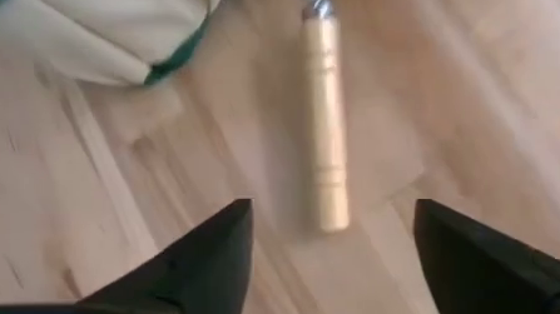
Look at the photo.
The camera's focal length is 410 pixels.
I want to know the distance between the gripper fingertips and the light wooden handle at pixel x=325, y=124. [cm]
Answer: approx. 8.4 centimetres
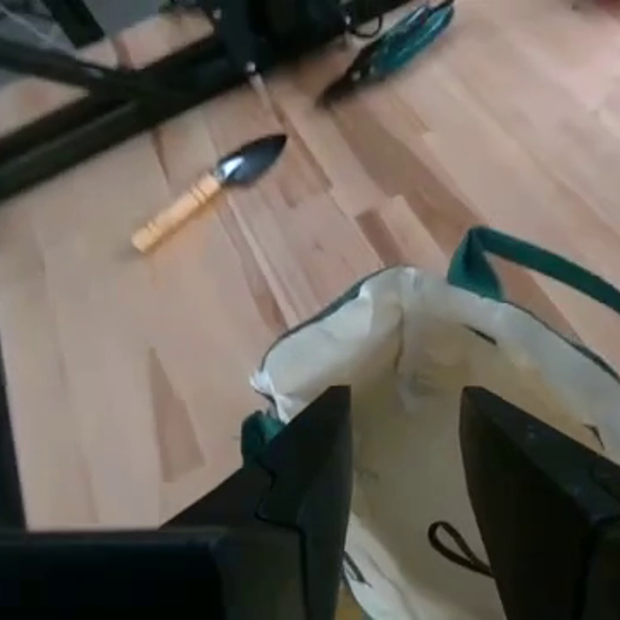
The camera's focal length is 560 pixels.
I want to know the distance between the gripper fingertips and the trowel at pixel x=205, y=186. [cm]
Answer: approx. 44.6 centimetres
